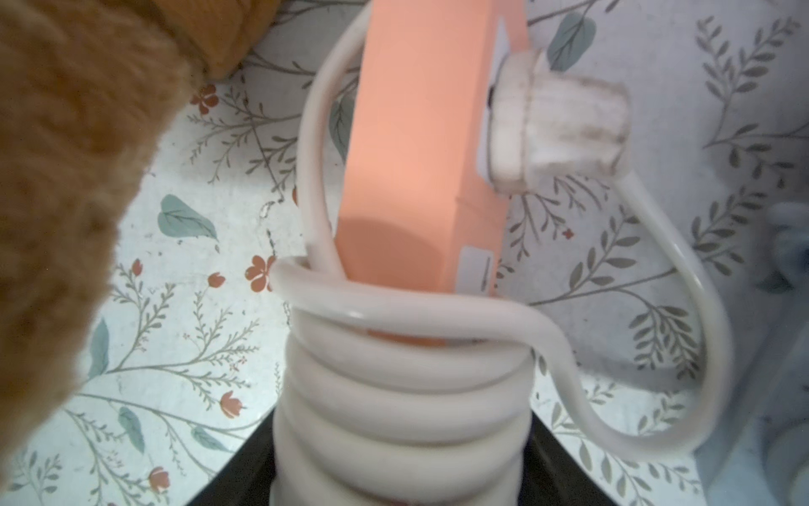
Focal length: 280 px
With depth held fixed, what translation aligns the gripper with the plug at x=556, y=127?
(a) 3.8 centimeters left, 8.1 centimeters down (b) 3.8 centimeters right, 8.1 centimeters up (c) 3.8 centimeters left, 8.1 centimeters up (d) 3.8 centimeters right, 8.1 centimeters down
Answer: b
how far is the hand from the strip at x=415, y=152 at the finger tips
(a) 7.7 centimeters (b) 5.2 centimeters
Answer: a
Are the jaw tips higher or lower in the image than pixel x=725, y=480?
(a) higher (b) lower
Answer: a
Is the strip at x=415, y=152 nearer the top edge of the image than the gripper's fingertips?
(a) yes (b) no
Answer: a
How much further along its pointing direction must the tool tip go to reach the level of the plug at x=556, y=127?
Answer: 1.2 centimeters
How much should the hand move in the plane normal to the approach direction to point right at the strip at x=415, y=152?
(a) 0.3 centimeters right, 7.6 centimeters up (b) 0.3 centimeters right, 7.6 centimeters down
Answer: a
